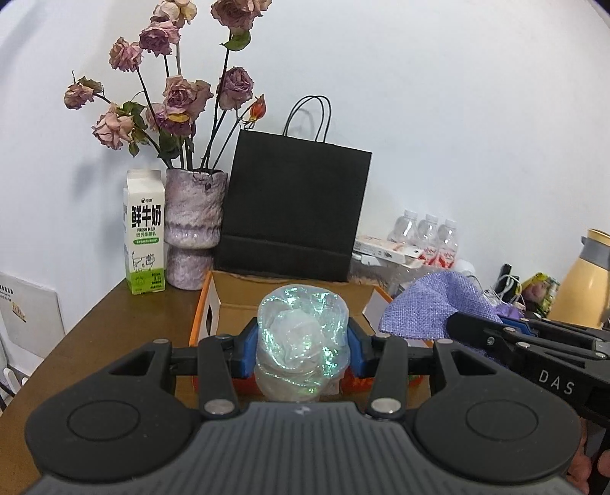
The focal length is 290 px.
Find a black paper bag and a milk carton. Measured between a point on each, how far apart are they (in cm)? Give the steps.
Black paper bag: pixel (297, 213), depth ~ 53.2 cm
Milk carton: pixel (145, 235), depth ~ 46.9 cm
Gap across the image ~ 28.5 cm
Depth gap = 53.2 - 46.9 = 6.3 cm
Total distance = sqrt(gap across the image**2 + depth gap**2) = sqrt(28.5**2 + 6.3**2) = 29.2 cm
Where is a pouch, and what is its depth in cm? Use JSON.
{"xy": [431, 308], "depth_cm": 18.7}
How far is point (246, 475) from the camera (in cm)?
3.8
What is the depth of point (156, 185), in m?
0.47
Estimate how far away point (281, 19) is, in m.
0.50
